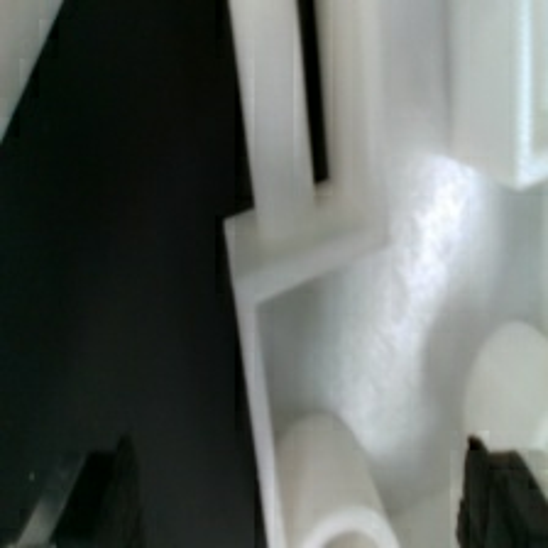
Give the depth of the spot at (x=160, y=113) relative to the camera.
0.10 m.
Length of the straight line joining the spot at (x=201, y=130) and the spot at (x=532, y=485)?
0.08 m.
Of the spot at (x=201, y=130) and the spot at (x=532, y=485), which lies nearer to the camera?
The spot at (x=532, y=485).
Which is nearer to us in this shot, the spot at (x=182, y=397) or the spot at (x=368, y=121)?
The spot at (x=368, y=121).
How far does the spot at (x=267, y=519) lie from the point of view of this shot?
0.09 m.
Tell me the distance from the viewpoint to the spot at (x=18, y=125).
0.09 m.
